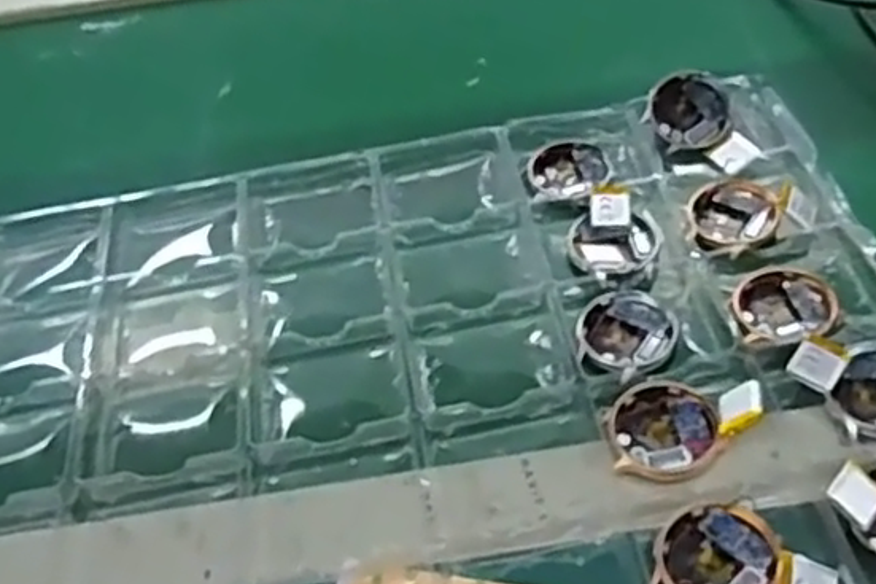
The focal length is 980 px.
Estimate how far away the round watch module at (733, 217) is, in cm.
48.3
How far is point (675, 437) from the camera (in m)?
0.387
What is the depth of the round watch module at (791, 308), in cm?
43.9
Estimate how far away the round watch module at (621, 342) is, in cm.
44.0
